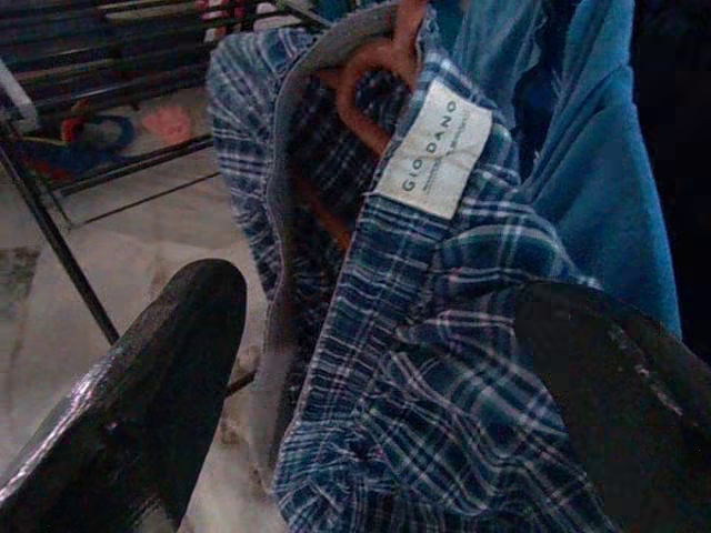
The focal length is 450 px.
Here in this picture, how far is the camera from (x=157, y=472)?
0.063 m

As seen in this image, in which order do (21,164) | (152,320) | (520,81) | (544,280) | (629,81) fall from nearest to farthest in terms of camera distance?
(152,320), (544,280), (629,81), (520,81), (21,164)

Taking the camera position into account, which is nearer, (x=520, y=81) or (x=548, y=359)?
(x=548, y=359)

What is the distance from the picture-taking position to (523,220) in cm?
11.5

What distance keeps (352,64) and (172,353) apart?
10.5 centimetres

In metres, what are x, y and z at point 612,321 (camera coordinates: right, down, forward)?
(0.042, 0.009, 0.075)

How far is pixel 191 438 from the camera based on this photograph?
0.072 metres

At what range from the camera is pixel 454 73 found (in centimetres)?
11.9

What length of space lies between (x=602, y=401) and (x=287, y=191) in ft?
0.389

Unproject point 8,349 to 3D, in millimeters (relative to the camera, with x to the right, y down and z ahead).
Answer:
(-705, 168, 904)

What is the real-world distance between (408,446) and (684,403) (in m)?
0.101

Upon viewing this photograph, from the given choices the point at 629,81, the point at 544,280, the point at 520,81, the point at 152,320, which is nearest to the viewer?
the point at 152,320

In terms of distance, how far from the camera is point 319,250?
0.562ft

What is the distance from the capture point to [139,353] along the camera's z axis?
64 millimetres

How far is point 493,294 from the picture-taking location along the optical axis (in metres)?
0.119

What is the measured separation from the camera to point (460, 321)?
0.410ft

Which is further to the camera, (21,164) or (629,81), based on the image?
(21,164)

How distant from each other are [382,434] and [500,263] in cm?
7.4

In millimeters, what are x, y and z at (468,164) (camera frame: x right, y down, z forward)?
(28, -26, 118)

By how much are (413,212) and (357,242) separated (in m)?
0.018

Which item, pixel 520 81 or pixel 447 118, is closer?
pixel 447 118

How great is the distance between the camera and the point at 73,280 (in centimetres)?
57.6

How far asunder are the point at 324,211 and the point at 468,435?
8.8 centimetres
